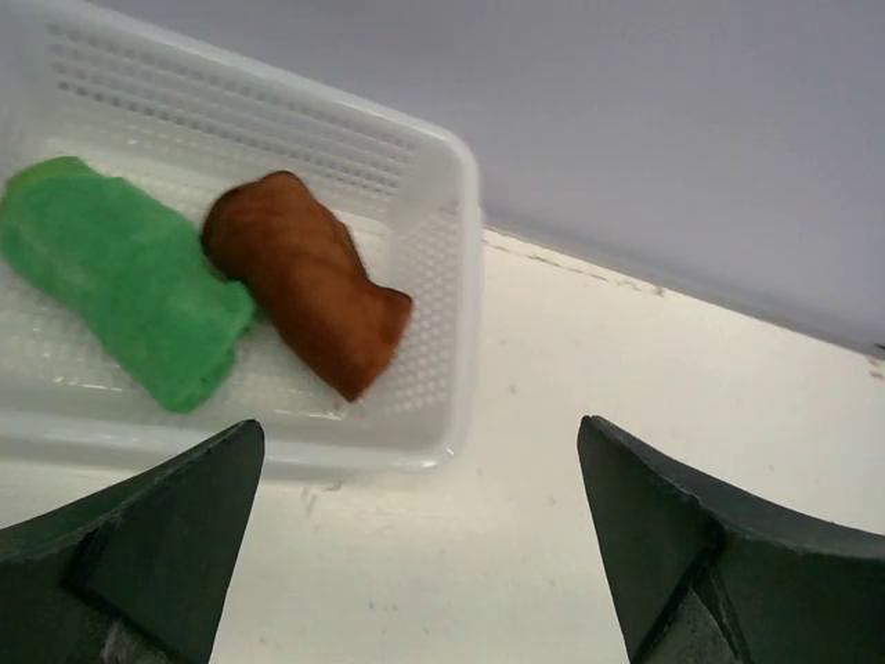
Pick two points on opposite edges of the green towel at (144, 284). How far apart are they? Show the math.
Actual size ≈ 16.7 cm
Opposite edges: (21, 172), (231, 364)
Size in the image = √((231 - 21)² + (364 - 172)²) = 285 px
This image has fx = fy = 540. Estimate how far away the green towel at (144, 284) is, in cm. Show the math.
Depth = focal length × actual size / size in the image = 540 × 16.7 / 285 = 31.6 cm
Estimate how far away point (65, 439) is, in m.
0.262
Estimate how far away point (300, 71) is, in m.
0.390
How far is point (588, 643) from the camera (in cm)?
45.7
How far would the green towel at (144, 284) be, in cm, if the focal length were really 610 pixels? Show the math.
Depth = focal length × actual size / size in the image = 610 × 16.7 / 285 = 35.7 cm
